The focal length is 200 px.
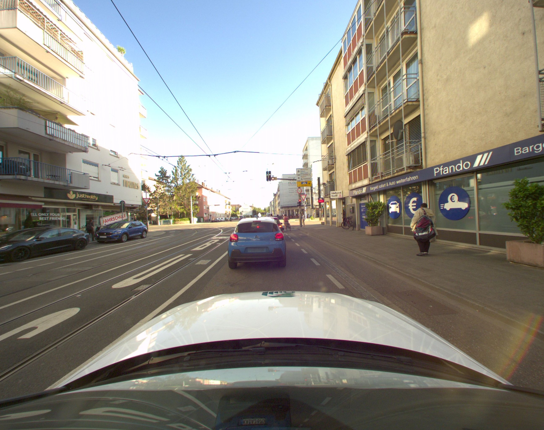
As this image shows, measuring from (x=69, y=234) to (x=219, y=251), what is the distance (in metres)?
9.89

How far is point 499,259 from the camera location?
5.14 meters

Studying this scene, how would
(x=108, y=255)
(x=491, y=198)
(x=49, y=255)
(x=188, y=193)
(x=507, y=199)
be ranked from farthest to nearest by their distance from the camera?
(x=188, y=193)
(x=49, y=255)
(x=108, y=255)
(x=491, y=198)
(x=507, y=199)

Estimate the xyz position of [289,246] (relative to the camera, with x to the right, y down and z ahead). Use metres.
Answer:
(0.69, 1.57, 9.94)

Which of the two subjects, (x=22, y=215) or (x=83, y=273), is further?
(x=22, y=215)

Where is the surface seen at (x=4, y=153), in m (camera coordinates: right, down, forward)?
(-17.09, -3.73, 12.80)

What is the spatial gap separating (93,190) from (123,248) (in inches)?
412

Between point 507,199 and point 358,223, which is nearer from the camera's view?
point 507,199

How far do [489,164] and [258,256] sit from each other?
22.1ft

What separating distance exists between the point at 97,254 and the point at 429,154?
15.3 m

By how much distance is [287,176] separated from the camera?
74.2 metres

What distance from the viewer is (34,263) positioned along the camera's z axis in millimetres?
8535

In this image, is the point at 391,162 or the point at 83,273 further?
the point at 391,162

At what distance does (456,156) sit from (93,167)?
2466cm

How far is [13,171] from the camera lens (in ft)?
36.6

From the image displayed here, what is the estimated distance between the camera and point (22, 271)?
6708mm

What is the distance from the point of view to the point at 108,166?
742 inches

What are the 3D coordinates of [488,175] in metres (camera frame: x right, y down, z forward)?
(8.32, -1.49, 7.97)

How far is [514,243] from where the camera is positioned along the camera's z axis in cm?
470

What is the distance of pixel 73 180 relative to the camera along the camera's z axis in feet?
46.8

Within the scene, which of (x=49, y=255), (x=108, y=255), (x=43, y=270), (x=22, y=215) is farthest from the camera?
(x=22, y=215)

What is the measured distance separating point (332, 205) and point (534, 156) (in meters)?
16.4

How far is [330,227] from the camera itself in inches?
747
